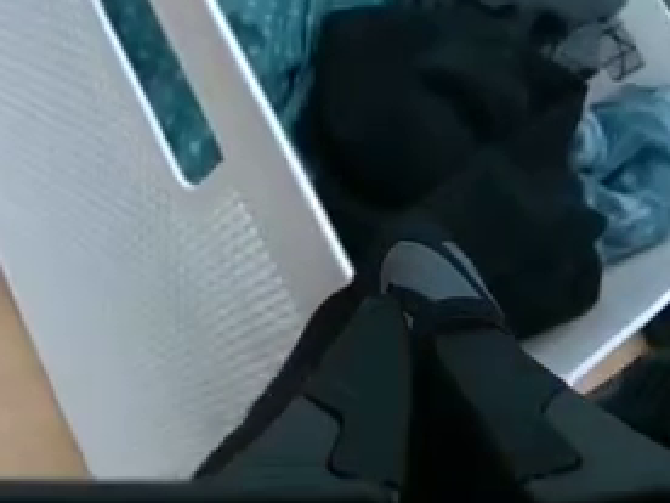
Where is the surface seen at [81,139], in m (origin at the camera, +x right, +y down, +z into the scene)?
(-0.095, -0.042, 0.290)

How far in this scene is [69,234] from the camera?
31.8cm

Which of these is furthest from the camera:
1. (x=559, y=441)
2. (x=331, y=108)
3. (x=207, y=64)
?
(x=331, y=108)

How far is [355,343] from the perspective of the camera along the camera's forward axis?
8.6 centimetres

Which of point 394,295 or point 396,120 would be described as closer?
point 394,295

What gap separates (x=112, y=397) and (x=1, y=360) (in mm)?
73

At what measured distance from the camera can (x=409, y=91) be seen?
0.31 m

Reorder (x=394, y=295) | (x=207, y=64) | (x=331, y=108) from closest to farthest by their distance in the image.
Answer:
(x=394, y=295)
(x=207, y=64)
(x=331, y=108)

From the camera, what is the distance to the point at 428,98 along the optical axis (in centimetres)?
31.4

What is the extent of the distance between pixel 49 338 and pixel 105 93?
0.14m

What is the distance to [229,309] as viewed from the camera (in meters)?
0.25

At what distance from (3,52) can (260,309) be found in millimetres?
168

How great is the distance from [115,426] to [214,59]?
0.18m

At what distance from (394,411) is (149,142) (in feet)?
0.68

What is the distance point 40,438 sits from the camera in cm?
36.3

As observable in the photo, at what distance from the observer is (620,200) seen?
1.392 ft

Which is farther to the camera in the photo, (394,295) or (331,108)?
(331,108)

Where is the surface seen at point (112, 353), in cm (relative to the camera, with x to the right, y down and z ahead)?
(-8.9, 4.1, 31.8)

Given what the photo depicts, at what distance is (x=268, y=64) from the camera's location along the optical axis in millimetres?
300

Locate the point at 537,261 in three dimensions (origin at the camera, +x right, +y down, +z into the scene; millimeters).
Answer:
(84, 4, 329)

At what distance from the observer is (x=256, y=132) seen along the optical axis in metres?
0.22

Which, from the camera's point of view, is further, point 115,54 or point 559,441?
point 115,54

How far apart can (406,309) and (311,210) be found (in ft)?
0.38
